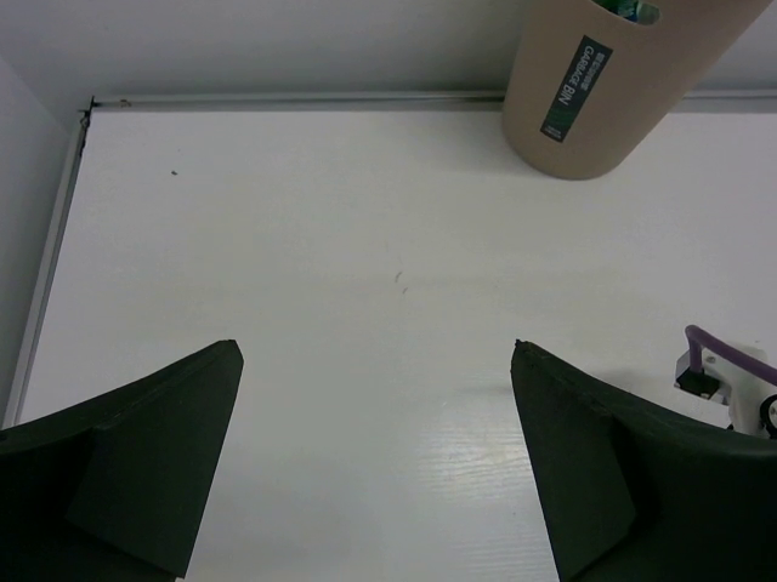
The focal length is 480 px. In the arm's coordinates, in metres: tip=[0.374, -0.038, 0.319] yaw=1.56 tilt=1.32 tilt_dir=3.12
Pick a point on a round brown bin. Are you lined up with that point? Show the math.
Round brown bin: at (597, 78)
Going straight down, the gripper lands at: (368, 460)
Gap right in the image ≈ 0.193 m
Gap up in the image ≈ 0.294 m
Image right, in the arm's axes = (cos(yaw), sin(yaw)) = (cos(1.56), sin(1.56)) = (0.011, 1.000)
Image up, in the arm's axes = (-sin(yaw), cos(yaw)) = (-1.000, 0.011)
Move = gap right * image right + gap up * image up = 0.193 * (0.011, 1.000) + 0.294 * (-1.000, 0.011) = (-0.292, 0.196) m
Target = tip + move = (0.374, -0.038) + (-0.292, 0.196) = (0.082, 0.158) m
Length of the move = sqrt((-0.292)^2 + 0.196^2) = 0.352 m
Lined up (within 0.02 m)? 0.352 >= 0.02, so no
